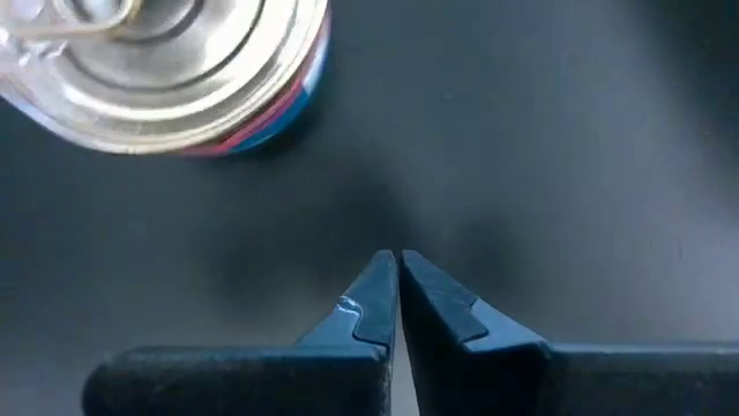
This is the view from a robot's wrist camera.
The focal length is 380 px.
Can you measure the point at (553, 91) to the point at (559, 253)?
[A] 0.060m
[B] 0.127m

A

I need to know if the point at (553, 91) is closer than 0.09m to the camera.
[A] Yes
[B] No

B

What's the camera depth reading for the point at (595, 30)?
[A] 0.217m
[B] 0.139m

B

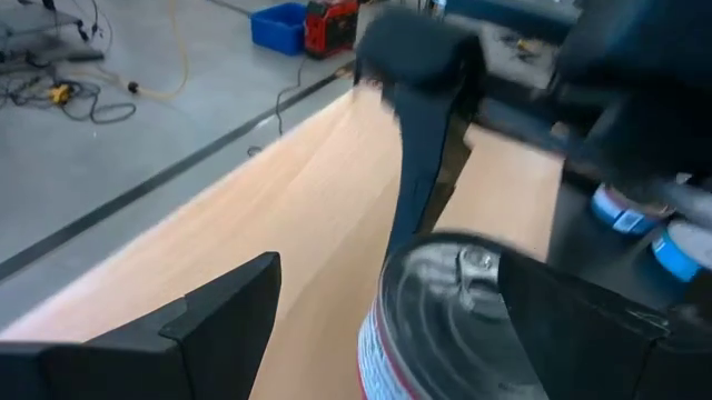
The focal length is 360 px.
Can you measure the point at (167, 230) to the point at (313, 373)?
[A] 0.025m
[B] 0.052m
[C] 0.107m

C

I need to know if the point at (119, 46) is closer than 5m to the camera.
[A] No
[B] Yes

B

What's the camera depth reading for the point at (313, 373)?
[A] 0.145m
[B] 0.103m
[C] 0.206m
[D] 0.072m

A

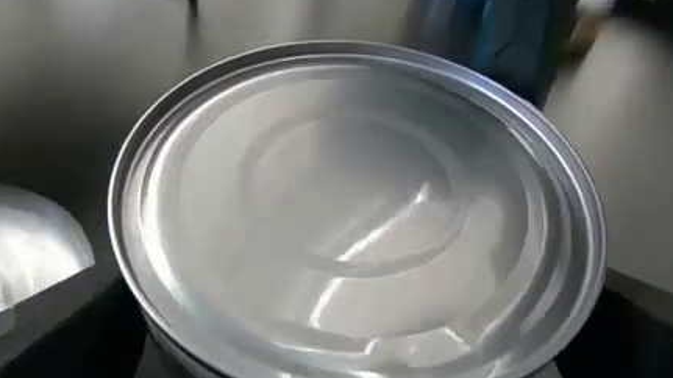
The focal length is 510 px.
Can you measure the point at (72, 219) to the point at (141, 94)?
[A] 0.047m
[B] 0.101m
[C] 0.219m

B

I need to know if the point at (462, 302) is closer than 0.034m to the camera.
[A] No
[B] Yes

A

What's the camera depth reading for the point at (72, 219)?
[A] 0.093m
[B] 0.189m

B

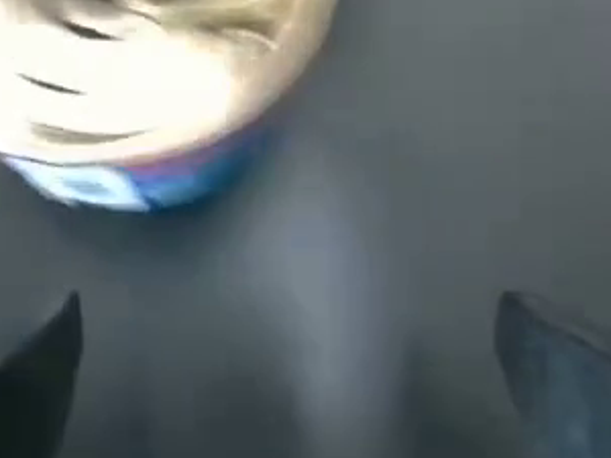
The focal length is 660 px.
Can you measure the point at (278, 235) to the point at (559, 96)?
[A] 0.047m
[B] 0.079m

B

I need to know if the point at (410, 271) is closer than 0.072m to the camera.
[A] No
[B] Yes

A

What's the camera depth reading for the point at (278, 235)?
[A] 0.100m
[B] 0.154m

B

